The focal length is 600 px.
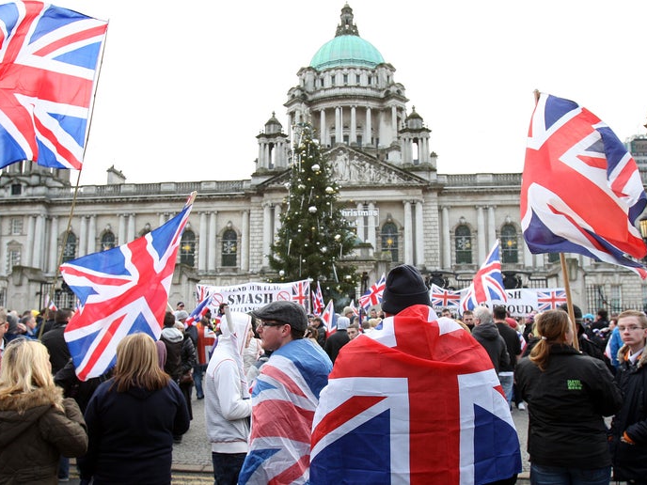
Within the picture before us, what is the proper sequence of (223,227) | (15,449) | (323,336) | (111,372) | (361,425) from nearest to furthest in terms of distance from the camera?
(361,425)
(15,449)
(111,372)
(323,336)
(223,227)

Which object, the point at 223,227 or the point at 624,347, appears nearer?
the point at 624,347

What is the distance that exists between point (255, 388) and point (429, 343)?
1443mm

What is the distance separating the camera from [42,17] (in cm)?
625

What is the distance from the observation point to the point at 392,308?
3.31 metres

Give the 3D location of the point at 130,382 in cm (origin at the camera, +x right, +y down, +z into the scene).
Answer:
(-139, 100, 432)

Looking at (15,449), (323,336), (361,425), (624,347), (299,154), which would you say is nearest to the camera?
(361,425)

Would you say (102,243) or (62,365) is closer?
(62,365)

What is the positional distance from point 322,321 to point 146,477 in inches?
377

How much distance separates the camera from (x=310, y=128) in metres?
29.0

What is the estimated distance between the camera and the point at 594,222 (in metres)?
6.64

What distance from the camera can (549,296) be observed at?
20343 mm

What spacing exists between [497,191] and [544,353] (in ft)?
150

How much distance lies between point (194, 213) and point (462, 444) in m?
50.1

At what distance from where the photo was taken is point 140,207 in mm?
52655

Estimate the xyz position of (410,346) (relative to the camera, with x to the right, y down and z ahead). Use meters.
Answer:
(0.44, 0.52, 3.04)

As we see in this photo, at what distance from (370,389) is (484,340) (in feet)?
23.1

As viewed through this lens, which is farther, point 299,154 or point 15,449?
point 299,154

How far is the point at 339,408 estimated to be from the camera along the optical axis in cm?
299

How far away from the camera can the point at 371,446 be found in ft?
9.73

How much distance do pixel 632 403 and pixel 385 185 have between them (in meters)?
42.8

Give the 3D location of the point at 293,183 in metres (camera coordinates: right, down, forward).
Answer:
(-1.36, -2.69, 27.62)

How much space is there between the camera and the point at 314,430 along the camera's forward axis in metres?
3.07
